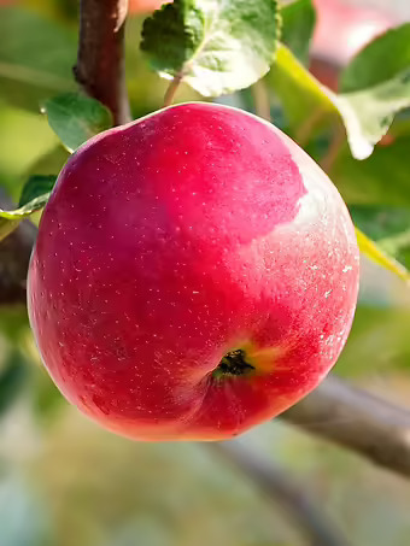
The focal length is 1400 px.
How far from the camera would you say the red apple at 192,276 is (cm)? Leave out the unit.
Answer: 30.2
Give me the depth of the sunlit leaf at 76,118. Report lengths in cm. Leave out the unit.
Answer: 34.7
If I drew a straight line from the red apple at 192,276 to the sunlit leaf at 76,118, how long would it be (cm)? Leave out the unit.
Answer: 6.6
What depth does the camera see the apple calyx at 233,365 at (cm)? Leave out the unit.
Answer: 33.0
